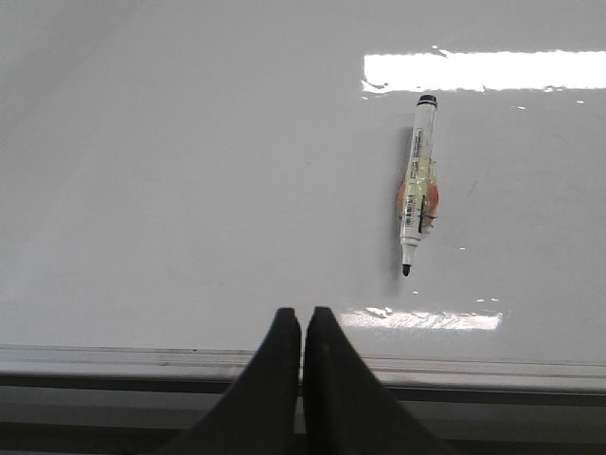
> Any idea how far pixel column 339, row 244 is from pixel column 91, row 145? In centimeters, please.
Best guess: 21.3 centimeters.
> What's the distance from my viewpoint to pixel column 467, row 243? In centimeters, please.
Close to 35.0 centimeters.
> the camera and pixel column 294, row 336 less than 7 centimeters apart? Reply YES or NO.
NO
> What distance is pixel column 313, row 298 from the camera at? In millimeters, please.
341 millimeters or so.
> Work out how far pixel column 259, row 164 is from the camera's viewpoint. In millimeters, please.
Depth: 369 millimeters.
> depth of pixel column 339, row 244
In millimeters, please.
It's 351 millimeters away.
